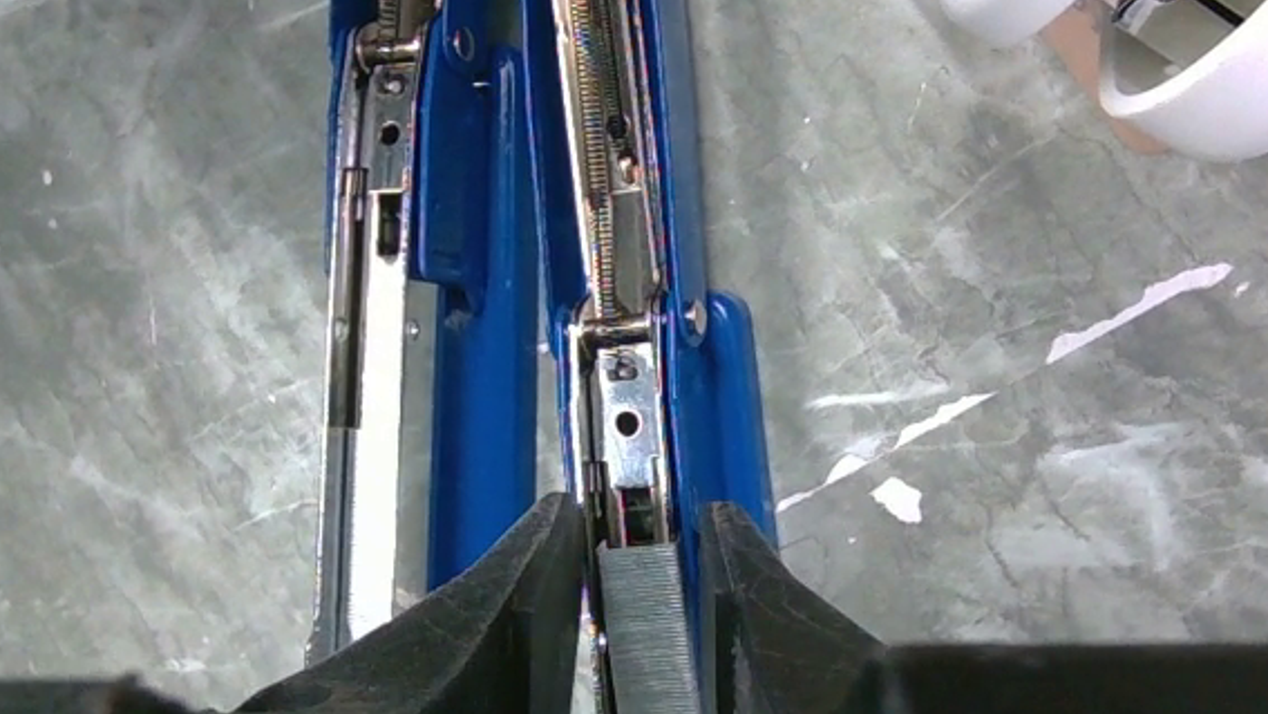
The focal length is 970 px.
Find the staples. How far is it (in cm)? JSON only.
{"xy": [649, 656], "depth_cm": 14.1}
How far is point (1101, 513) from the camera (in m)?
0.158
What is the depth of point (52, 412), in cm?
22.8
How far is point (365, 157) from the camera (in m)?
0.170
